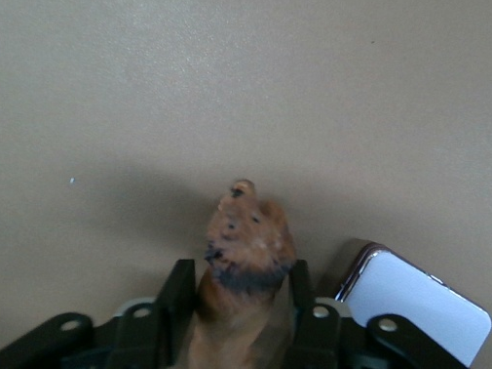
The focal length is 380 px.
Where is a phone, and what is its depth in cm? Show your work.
Position in the image: (380, 283)
Endpoints: (335, 263), (479, 350)
Span in the image = sqrt((479 - 335)**2 + (350 - 263)**2) = 168 px
Physical span ~ 8.1 cm
Distance from the camera = focal length * physical span / span in the image = 380 * 8.1 / 168 = 18.3 cm
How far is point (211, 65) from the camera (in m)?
0.186
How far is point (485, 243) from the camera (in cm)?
20.1
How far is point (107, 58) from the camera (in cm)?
18.2
